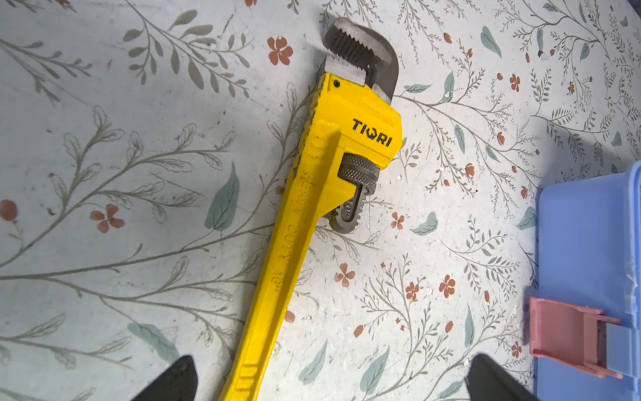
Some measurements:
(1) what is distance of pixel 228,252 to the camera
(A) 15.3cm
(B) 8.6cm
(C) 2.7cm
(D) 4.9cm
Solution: (A)
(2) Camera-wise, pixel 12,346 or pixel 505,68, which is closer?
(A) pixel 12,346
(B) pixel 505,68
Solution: (A)
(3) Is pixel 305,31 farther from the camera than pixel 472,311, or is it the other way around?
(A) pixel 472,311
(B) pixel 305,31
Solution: (A)
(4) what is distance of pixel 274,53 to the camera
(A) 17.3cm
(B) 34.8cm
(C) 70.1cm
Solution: (A)
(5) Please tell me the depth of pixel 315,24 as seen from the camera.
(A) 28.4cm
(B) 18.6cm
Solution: (B)
